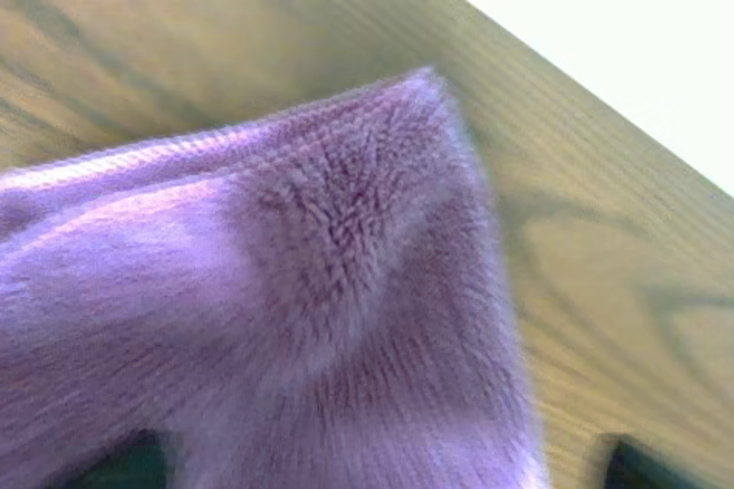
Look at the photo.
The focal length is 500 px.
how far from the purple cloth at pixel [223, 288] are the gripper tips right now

3.8 in

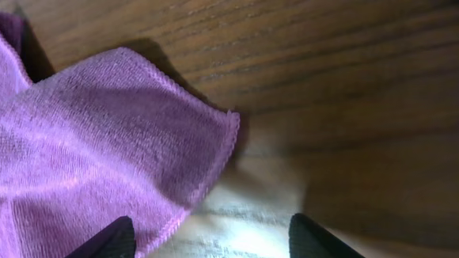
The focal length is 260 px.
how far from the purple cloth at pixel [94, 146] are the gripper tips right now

2.4 in

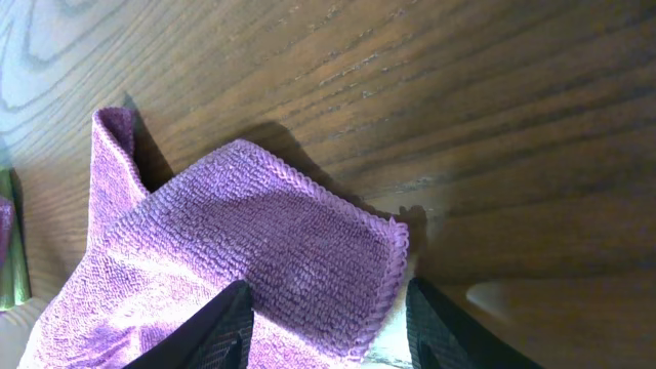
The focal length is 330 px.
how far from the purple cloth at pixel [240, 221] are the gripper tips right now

1.4 in

